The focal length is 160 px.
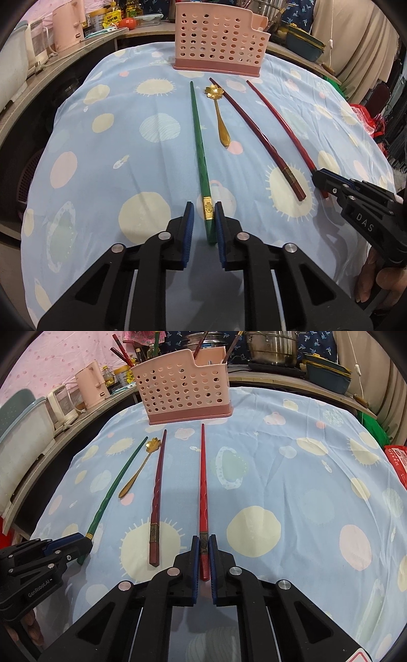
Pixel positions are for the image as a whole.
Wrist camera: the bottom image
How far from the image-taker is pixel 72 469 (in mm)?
266

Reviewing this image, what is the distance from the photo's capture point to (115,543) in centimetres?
13.9

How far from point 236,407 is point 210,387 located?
8.4 centimetres

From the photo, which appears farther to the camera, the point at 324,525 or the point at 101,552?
the point at 101,552

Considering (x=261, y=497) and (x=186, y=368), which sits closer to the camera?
(x=261, y=497)

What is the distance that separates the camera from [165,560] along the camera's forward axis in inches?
4.85

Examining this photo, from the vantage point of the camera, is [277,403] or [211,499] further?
[277,403]

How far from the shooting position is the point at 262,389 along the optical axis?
0.284 meters

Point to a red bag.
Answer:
[398, 463]

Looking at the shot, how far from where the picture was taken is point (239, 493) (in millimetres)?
152

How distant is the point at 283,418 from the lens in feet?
0.760

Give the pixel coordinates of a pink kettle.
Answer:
[92, 385]

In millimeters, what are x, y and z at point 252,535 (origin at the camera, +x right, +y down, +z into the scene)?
(40, 27, 124)

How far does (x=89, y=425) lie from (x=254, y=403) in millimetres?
676

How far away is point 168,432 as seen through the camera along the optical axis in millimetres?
257

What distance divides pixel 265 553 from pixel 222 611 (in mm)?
55

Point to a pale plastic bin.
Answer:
(22, 438)

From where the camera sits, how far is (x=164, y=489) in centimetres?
17.2

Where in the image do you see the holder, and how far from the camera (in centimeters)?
(183, 390), 23.2 centimeters

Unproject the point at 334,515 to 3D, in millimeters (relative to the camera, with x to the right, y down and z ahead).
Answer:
(126, 12, 115)

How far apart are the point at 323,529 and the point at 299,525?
25 mm
